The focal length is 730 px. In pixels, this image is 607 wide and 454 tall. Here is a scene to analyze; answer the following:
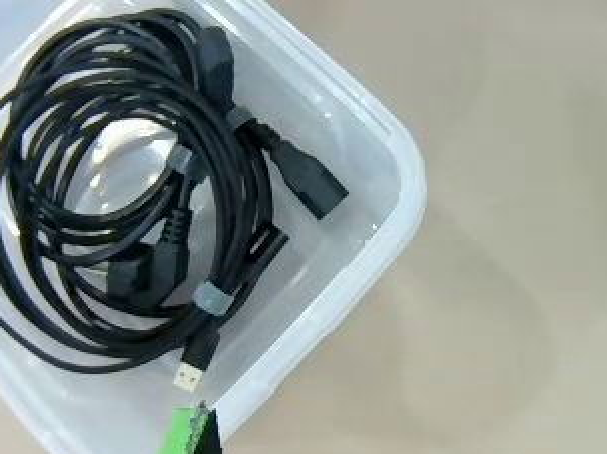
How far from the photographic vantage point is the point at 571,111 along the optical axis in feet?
1.364

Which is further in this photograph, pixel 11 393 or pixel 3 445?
pixel 3 445

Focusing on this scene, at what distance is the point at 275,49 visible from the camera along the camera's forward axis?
343 mm

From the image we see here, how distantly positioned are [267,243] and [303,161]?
49 mm

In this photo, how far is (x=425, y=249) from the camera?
0.408m

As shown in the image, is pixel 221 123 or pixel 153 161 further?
pixel 153 161

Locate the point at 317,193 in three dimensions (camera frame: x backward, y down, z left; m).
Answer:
(-0.390, -0.018, -0.007)

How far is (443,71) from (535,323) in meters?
0.165

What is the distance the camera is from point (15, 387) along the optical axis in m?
0.305

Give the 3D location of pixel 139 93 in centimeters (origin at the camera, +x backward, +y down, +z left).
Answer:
(-39.2, -7.3, 9.2)

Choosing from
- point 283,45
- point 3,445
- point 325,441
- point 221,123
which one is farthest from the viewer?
point 3,445

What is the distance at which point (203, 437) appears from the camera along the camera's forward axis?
0.434 feet

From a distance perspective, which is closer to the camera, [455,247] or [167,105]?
[167,105]

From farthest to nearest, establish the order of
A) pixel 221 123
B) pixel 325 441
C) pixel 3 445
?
pixel 3 445 → pixel 325 441 → pixel 221 123

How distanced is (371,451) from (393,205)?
0.152 metres

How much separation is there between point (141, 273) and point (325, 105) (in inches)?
5.29

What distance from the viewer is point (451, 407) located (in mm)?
382

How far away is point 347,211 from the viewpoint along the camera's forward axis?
41.4cm

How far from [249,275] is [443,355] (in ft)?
0.378

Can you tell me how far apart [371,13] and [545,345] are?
0.776ft

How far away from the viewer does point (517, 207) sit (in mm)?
406

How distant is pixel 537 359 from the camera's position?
1.247ft

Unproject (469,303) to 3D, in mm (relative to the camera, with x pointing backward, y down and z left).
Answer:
(-396, 43, -92)
